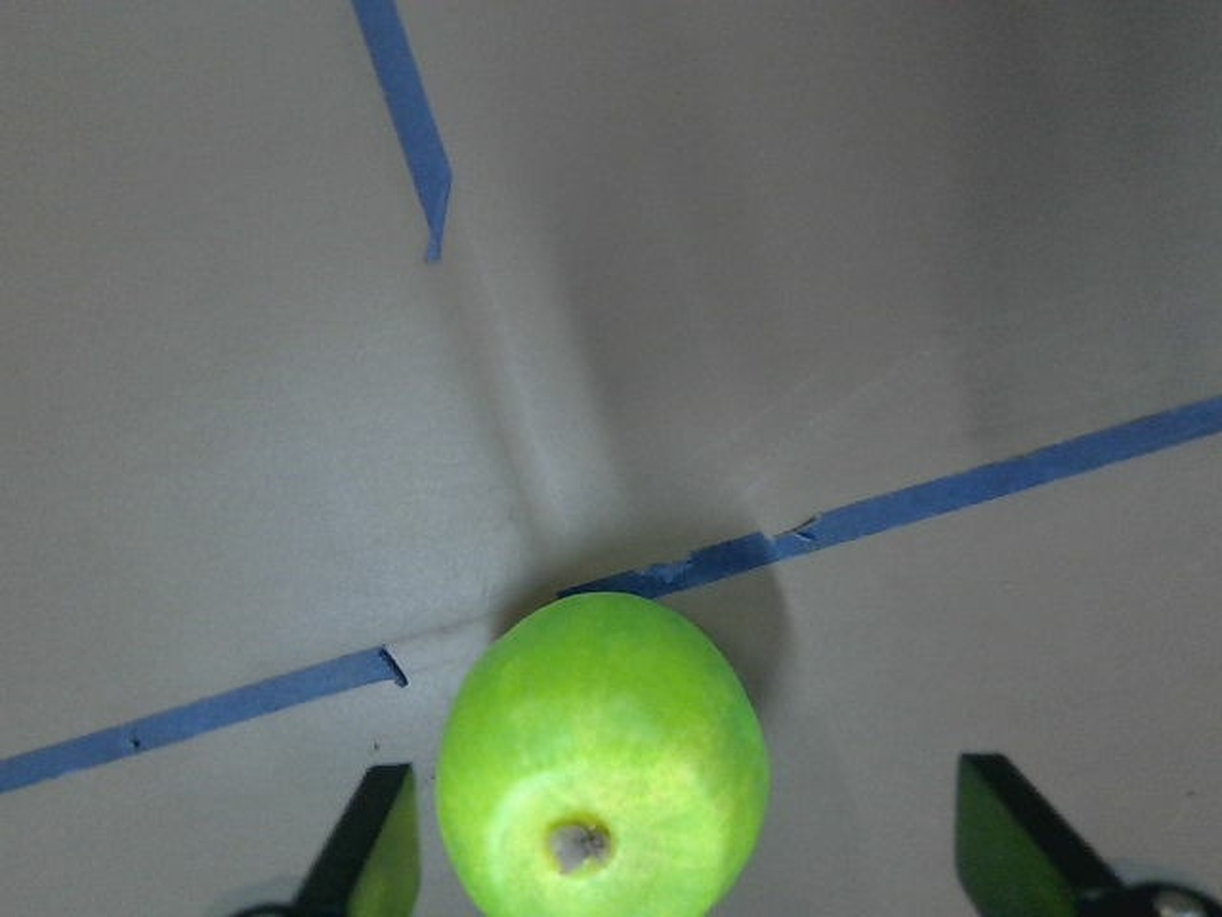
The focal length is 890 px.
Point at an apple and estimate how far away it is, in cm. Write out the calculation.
Location: (604, 755)
Edges: (440, 754), (766, 754)
Apparent span = 766 - 440 = 326 px
True span: about 7.5 cm
Distance = focal length * true span / apparent span = 890 * 7.5 / 326 = 20.5 cm
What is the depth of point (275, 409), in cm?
23.5
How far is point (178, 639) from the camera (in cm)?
25.0
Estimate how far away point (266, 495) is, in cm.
24.0
